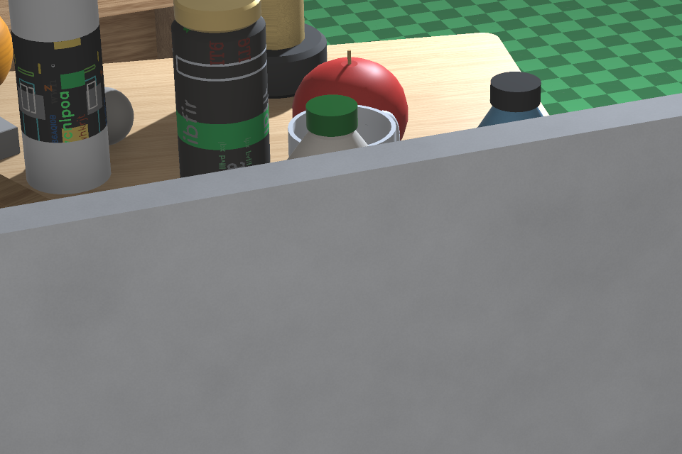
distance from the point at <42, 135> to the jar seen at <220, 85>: 15 cm.
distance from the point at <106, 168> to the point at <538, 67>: 180 cm.
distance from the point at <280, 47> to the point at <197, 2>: 24 cm.
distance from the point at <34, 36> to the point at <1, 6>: 119 cm.
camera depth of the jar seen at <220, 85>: 127 cm.
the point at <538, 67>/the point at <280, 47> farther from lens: The point at <538, 67>.
